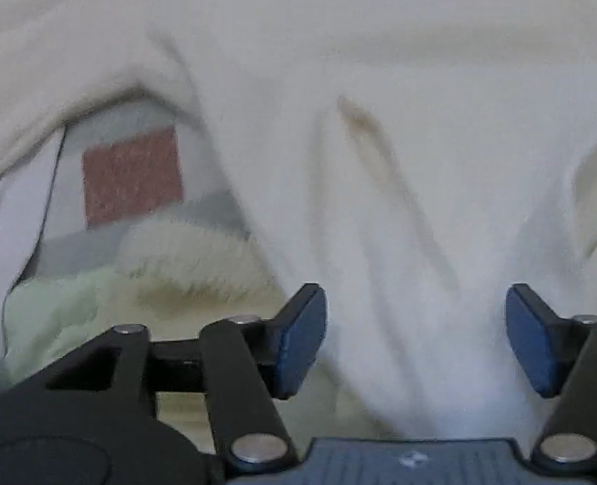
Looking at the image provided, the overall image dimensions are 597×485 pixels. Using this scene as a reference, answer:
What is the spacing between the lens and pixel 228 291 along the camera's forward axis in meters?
0.248

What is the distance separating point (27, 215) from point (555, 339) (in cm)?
32.9

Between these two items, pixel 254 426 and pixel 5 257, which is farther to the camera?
pixel 5 257

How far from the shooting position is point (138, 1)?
1.187 ft

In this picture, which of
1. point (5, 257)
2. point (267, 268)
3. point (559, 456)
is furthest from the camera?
point (5, 257)

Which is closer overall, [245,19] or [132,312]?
[132,312]

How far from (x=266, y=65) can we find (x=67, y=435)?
0.950ft

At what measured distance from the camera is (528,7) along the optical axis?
1.092 feet

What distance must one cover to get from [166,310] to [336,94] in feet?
0.518

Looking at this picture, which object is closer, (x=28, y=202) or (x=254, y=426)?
(x=254, y=426)

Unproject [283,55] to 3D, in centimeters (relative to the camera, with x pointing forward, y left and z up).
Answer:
(32.4, 1.2, 11.8)

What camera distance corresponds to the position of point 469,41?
0.325 m

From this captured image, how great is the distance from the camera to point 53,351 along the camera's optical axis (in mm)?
276

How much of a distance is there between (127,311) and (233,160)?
98mm

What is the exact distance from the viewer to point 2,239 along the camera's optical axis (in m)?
0.319

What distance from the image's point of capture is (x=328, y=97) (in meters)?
0.303

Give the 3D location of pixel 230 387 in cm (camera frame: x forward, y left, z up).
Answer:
(8.3, 1.2, -2.3)

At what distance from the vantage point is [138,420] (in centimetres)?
7.1

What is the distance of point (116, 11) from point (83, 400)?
14.49 inches

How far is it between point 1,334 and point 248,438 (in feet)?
0.934

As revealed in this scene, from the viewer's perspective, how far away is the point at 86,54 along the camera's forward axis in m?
0.358

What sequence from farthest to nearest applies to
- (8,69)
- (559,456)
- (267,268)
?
(8,69), (267,268), (559,456)

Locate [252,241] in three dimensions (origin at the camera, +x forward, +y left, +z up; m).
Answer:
(0.255, 0.022, 0.000)
